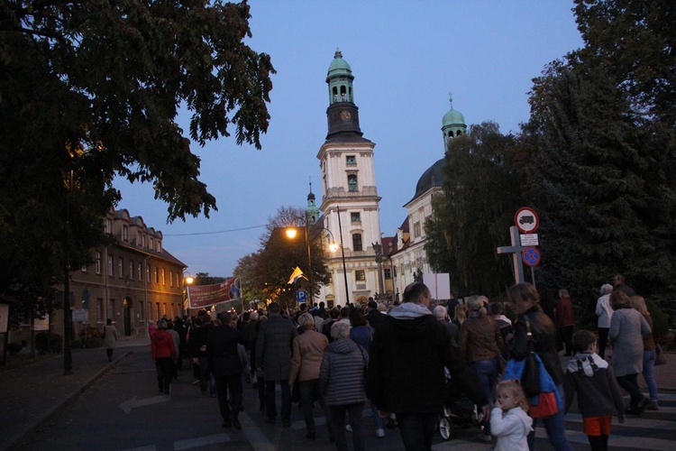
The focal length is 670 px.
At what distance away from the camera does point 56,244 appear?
16688mm

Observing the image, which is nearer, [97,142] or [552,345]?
[552,345]

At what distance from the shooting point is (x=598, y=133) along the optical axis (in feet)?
77.7

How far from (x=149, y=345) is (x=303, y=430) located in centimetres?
3526

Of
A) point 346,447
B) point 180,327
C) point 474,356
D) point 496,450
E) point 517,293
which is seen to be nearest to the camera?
point 496,450

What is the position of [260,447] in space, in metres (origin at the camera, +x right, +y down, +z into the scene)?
(-1.04, 2.97, 8.91)

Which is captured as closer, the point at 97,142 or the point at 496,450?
the point at 496,450

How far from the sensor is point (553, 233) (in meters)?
26.7

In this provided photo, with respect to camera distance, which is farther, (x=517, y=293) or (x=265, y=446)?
(x=265, y=446)

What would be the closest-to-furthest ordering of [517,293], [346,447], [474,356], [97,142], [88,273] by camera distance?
[517,293] < [346,447] < [474,356] < [97,142] < [88,273]

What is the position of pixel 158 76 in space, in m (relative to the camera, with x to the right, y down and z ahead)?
(-2.81, -2.33, 10.42)

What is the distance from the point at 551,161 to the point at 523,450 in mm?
24032

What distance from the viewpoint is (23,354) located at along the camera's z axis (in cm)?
3356

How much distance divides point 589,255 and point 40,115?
1924 cm

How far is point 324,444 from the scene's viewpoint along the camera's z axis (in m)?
9.02

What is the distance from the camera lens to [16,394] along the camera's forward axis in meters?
16.2

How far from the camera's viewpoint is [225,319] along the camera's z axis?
1082 centimetres

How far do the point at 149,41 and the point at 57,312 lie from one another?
3436 centimetres

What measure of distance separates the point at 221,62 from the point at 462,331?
223 inches

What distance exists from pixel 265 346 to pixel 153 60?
4.78 meters

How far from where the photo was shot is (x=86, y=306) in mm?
29734

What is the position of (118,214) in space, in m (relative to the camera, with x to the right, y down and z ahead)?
(-17.40, -0.89, 52.81)

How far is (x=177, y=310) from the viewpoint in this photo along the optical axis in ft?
242
